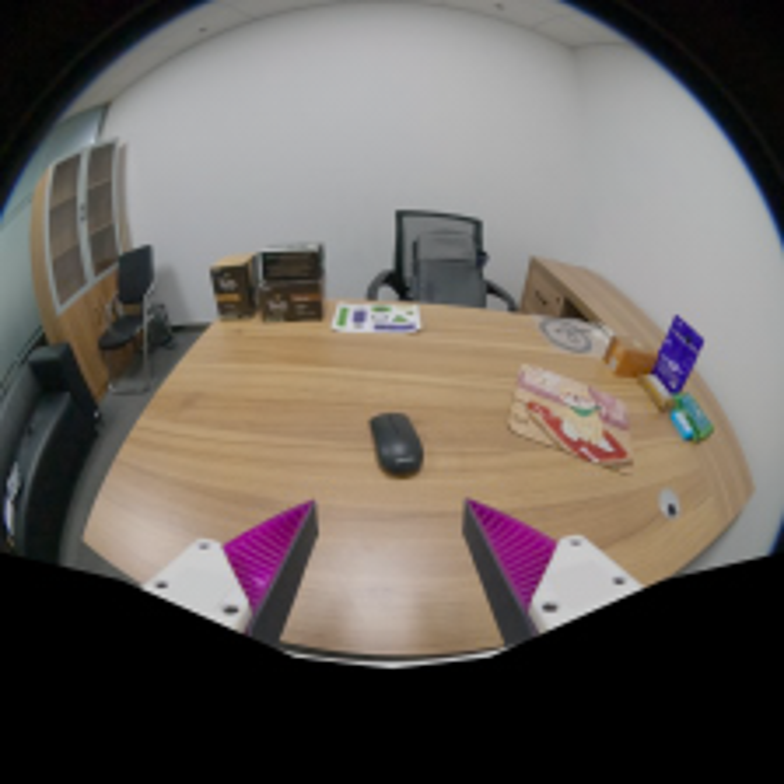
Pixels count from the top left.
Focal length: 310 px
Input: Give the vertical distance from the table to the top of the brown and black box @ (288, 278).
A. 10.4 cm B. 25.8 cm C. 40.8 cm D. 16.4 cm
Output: D
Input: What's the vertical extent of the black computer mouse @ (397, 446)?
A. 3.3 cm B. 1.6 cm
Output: A
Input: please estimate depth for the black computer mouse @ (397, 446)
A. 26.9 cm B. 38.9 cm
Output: B
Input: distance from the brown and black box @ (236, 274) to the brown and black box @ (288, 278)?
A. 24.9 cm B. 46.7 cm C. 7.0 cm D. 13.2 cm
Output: D
